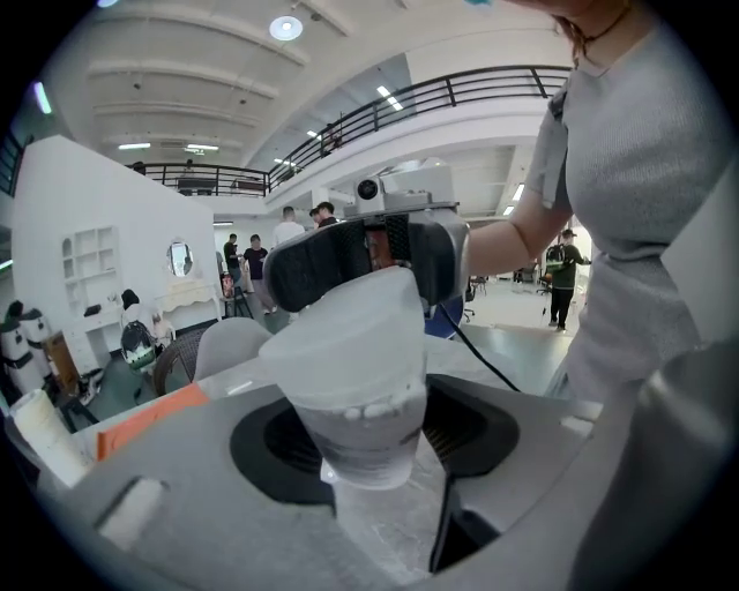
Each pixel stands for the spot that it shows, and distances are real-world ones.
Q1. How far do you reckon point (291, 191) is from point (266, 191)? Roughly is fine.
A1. 1.7 metres.

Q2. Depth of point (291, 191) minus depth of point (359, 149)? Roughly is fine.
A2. 1.2 metres.

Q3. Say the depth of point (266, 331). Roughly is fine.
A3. 0.7 metres.

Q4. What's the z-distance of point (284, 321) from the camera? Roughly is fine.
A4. 2.9 metres.

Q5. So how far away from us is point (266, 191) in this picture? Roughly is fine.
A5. 4.4 metres.

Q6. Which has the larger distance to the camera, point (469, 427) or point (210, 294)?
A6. Point (210, 294).

